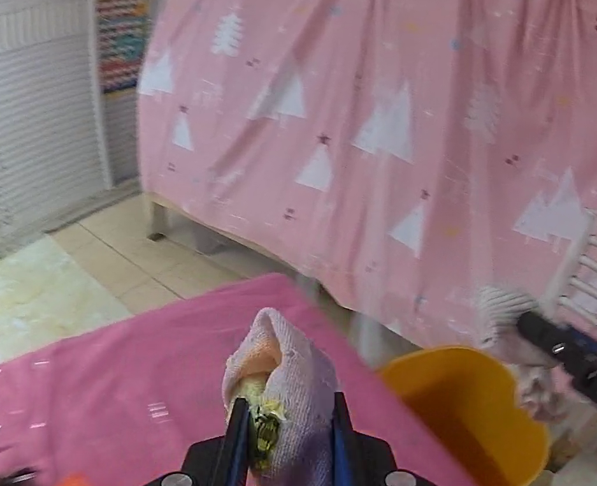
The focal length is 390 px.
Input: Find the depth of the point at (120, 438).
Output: 8.8 in
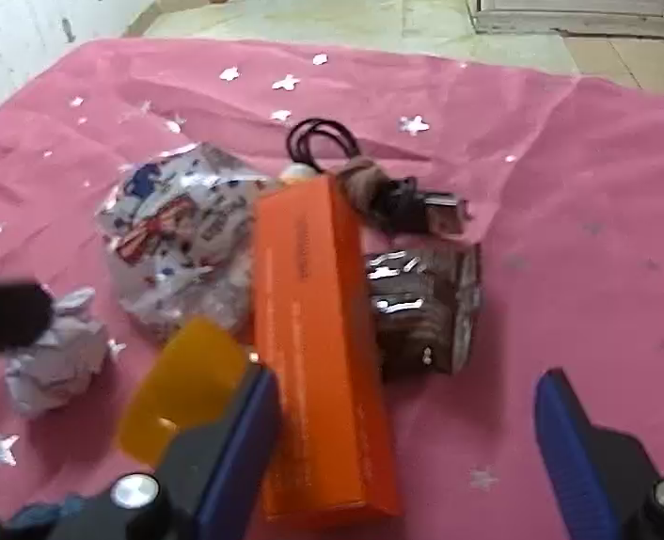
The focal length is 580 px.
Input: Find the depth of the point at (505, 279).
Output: 7.1 in
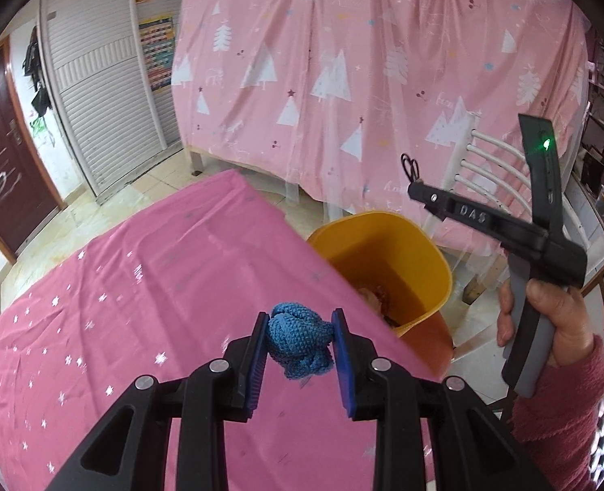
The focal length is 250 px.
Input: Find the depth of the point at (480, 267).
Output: 32.6 in
